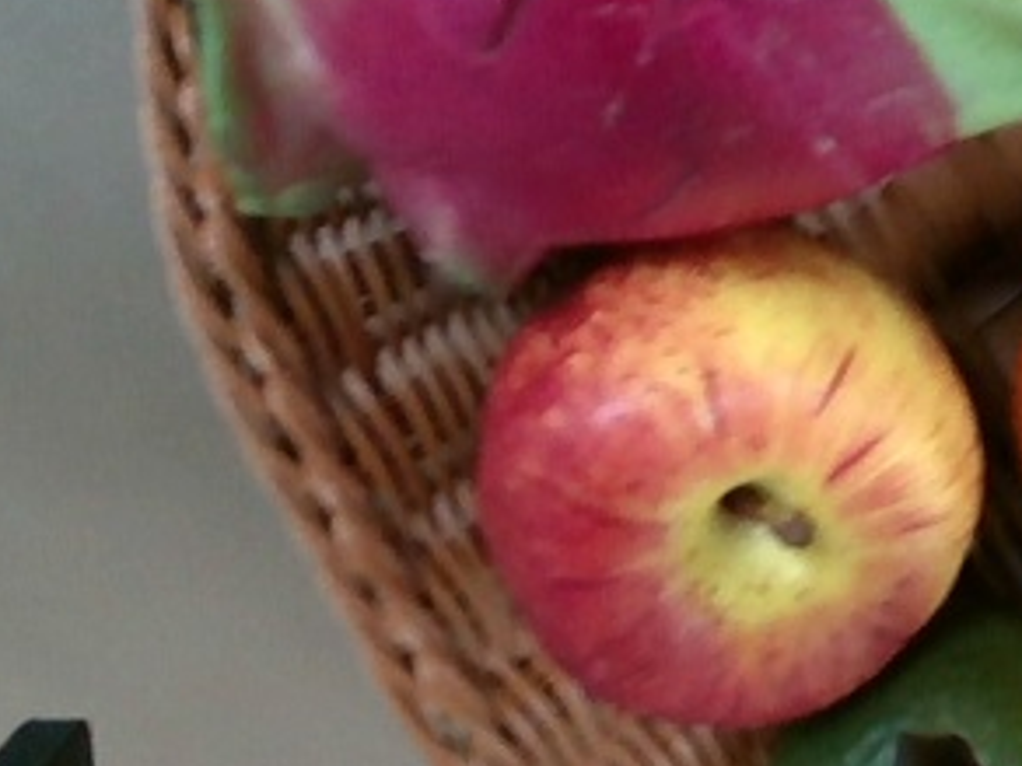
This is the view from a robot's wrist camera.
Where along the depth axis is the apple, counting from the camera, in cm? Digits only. 17.0
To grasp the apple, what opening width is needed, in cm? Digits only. 6.7
